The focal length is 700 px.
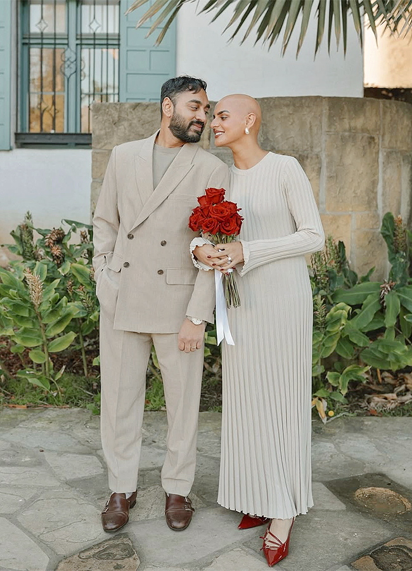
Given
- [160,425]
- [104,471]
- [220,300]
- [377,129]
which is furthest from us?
[377,129]

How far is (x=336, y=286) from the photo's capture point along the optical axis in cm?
505

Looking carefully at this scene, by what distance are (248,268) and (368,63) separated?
907 cm

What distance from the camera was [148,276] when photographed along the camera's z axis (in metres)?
3.04

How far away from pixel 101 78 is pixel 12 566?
6465 mm

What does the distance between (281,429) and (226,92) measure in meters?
4.88

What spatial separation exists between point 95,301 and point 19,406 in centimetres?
92

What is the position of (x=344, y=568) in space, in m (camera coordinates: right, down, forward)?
(0.56, 1.14, 2.83)

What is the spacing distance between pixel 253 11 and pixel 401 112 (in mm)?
1454

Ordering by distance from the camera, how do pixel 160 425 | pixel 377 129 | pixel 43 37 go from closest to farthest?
pixel 160 425, pixel 377 129, pixel 43 37

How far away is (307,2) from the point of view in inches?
136

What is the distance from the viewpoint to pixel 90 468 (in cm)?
388

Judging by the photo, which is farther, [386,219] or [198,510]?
[386,219]

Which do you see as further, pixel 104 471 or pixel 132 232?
pixel 104 471

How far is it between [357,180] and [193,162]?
8.86 ft

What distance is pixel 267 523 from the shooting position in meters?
3.21

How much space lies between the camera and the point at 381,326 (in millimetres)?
5039

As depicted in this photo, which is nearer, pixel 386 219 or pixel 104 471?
pixel 104 471

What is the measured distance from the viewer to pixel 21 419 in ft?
15.5

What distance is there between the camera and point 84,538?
3053 mm

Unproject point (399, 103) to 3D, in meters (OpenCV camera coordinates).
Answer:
(1.56, -1.47, 5.67)

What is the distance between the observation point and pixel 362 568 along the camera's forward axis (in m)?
2.83

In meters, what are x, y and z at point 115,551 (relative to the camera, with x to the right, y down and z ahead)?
(-0.38, 1.11, 2.94)
